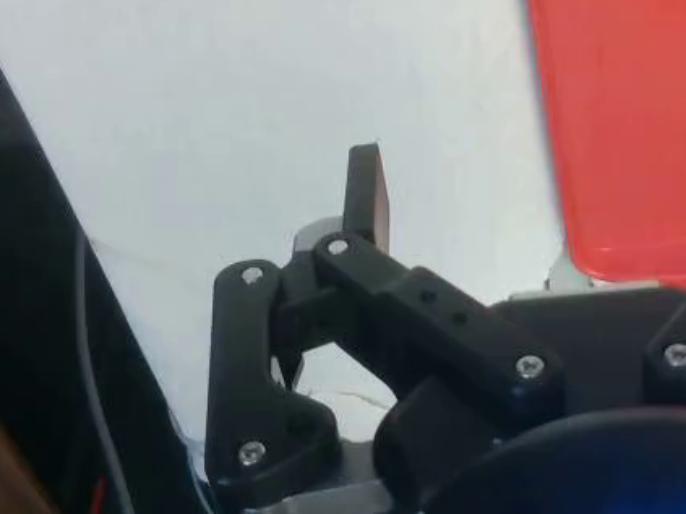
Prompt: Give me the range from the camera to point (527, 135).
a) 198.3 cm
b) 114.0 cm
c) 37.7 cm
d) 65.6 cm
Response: d

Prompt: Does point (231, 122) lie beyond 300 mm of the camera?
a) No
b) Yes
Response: b

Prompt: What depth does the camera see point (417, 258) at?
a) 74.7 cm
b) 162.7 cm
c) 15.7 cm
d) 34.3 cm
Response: a

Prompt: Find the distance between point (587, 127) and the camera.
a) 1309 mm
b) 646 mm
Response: b

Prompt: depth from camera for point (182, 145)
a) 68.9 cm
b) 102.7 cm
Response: a

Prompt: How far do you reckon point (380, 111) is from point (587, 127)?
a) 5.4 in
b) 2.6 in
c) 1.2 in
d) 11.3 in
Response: a

